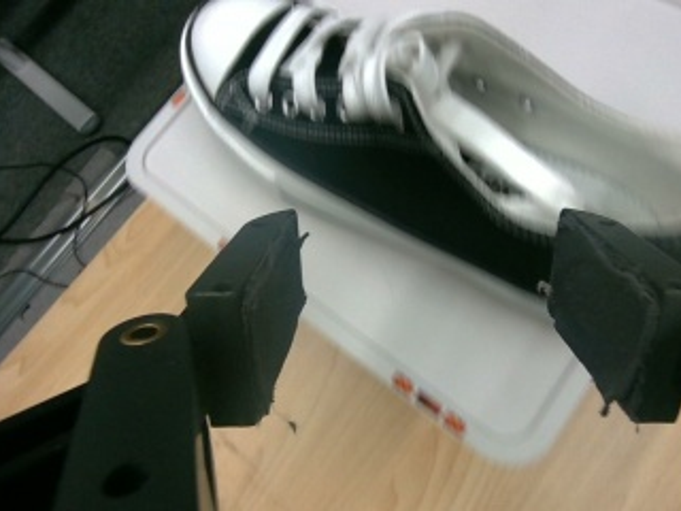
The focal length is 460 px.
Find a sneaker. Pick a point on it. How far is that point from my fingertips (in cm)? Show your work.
Where the fingertips would meet: at (439, 264), depth ~ 11.2 cm
Sneaker: at (405, 111), depth ~ 17.1 cm
Forward = object depth - fingertip depth = 17.1 - 11.2 = 5.9 cm
Right of the fingertips ~ -0.7 cm
Down from the fingertips ~ -5.5 cm
Straight-line distance = sqrt(forward**2 + right**2 + down**2) = sqrt(5.9**2 + (-0.7)**2 + (-5.5)**2) = 8.1 cm
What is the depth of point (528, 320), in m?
0.20
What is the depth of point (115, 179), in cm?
125.7
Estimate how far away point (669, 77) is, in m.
0.22
